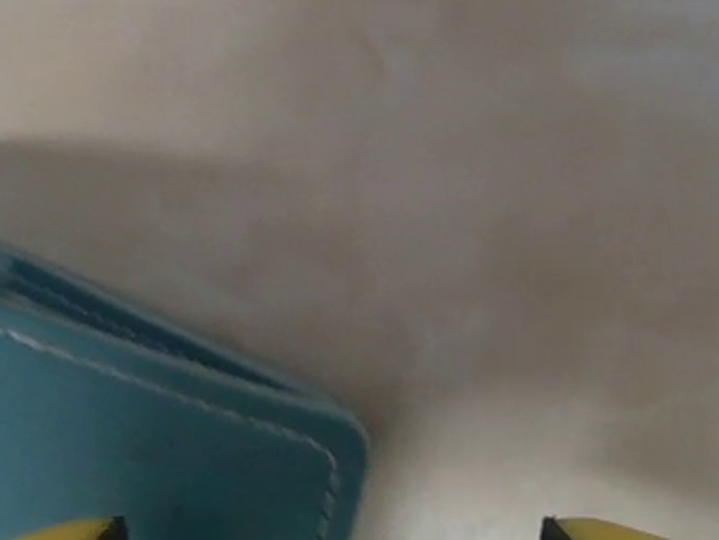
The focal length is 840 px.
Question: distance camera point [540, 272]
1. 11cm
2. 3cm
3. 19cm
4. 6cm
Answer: 1

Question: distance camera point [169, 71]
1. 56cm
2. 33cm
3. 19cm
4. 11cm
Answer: 4

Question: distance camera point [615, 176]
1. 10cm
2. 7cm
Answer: 1

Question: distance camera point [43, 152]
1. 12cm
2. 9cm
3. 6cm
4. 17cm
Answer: 1

